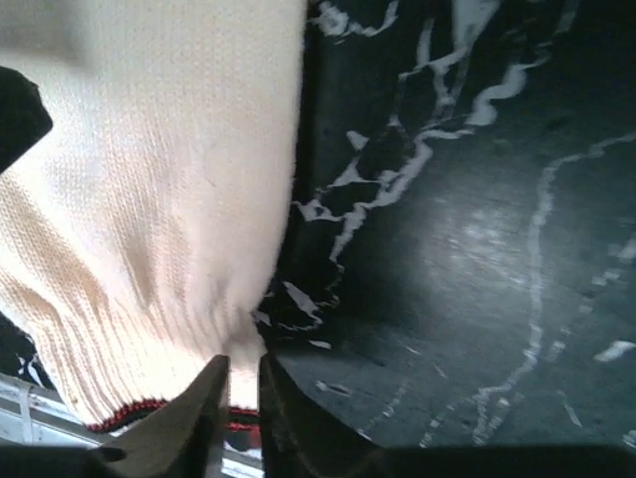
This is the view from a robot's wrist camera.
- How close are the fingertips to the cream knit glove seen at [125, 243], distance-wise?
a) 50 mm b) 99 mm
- a
